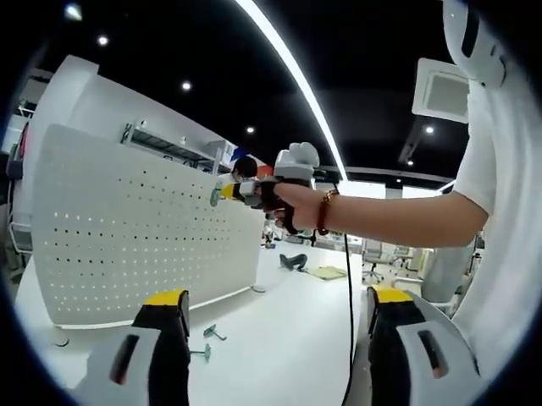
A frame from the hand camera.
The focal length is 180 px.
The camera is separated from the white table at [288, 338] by 35 centimetres.
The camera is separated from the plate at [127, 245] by 25 centimetres.
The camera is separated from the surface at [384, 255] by 341 centimetres.
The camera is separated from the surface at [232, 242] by 54 centimetres.
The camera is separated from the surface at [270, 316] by 45 centimetres.
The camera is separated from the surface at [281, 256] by 101 centimetres.
